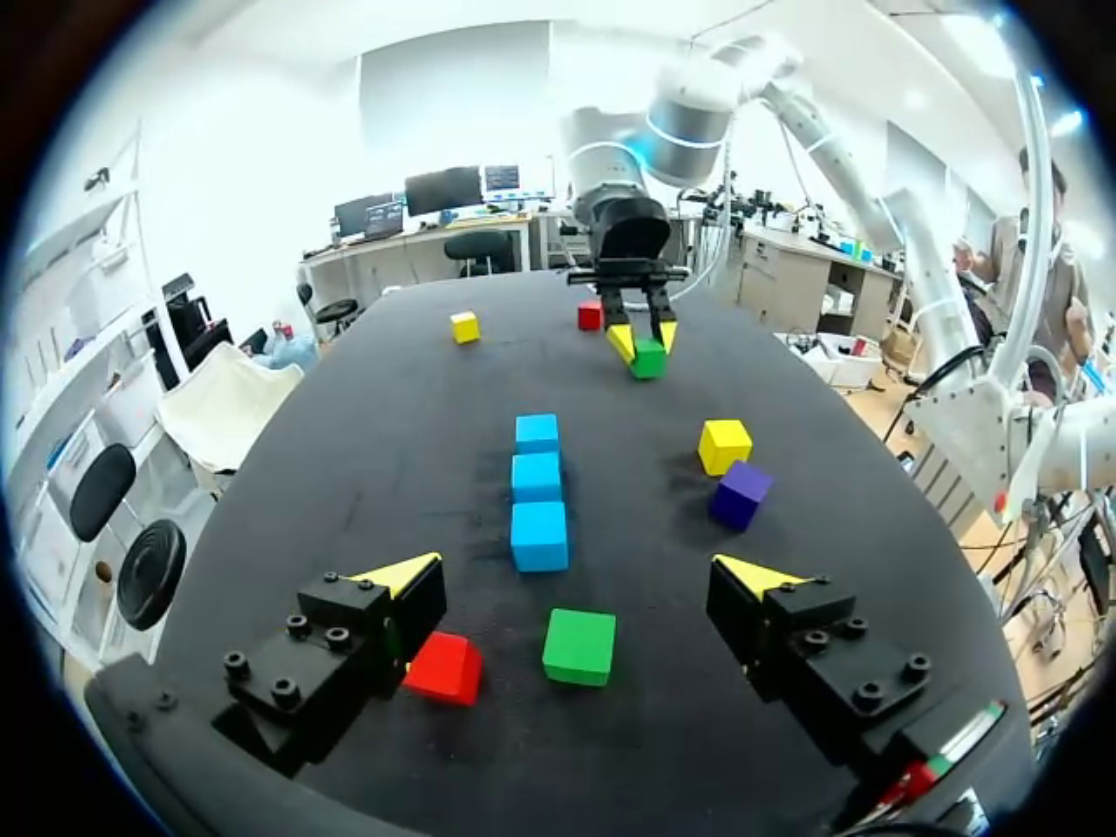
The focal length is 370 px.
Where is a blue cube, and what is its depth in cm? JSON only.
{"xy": [541, 544], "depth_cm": 19.2}
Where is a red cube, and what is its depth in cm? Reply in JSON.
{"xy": [443, 672], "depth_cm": 13.1}
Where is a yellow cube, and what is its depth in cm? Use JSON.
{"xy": [726, 443], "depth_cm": 25.2}
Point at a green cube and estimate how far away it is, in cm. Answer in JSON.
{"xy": [579, 637], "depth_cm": 14.9}
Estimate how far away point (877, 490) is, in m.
0.24
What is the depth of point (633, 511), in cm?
24.5
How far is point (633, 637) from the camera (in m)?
0.17
